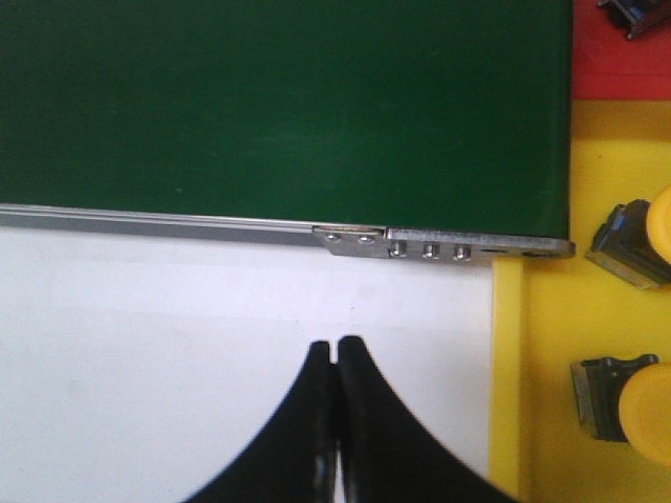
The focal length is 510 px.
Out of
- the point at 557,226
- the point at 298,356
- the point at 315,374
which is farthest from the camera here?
the point at 298,356

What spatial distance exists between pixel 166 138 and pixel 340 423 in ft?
0.640

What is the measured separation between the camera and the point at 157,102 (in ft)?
0.832

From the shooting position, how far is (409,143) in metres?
0.234

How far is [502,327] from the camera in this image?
251 millimetres

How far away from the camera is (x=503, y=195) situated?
0.225m

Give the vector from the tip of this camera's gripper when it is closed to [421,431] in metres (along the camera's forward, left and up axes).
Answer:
(-0.039, -0.010, 0.003)

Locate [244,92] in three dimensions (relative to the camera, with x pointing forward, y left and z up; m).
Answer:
(0.249, 0.042, 0.071)

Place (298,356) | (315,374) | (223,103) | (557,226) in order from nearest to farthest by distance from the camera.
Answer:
(315,374) → (557,226) → (223,103) → (298,356)

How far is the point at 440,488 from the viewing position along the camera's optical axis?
0.062m

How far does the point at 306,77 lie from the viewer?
0.808 feet

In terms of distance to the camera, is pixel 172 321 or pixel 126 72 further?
pixel 172 321

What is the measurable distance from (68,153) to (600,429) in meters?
0.283

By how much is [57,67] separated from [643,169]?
1.028ft

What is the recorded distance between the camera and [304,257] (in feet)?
0.996

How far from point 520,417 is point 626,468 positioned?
0.217 feet

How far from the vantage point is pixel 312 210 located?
0.234 metres

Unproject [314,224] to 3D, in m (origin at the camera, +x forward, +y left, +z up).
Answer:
(0.233, 0.008, 0.007)

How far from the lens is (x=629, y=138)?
286 mm

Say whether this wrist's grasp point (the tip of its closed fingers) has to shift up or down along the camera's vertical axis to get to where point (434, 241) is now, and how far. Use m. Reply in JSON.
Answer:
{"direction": "up", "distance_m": 0.031}

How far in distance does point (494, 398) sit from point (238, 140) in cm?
17.3

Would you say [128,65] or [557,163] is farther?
[128,65]

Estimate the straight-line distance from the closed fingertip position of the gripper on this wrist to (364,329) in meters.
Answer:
0.176

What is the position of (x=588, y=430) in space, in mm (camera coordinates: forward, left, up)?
(252, -124, -92)

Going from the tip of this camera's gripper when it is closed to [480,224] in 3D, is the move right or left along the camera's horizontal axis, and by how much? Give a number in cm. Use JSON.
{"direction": "right", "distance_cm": 6.1}

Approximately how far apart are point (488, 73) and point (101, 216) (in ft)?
0.632
